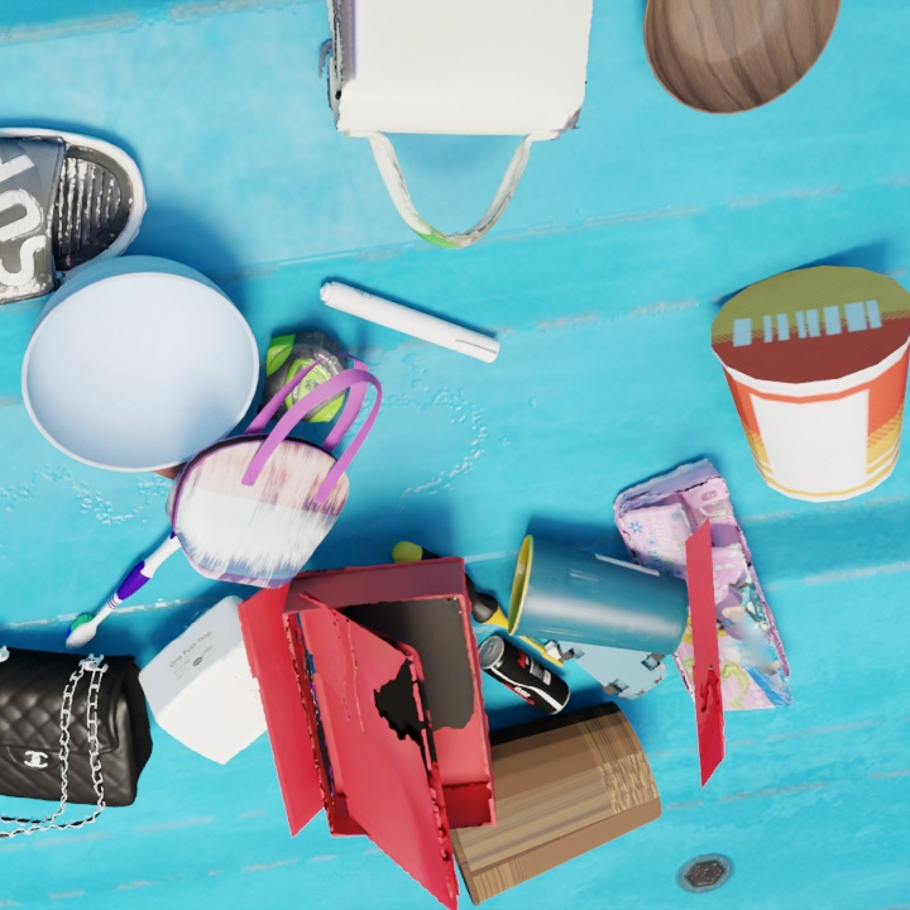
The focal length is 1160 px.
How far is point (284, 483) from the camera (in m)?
0.749
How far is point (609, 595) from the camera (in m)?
0.835
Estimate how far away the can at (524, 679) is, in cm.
95.3
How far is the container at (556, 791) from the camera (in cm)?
96.2
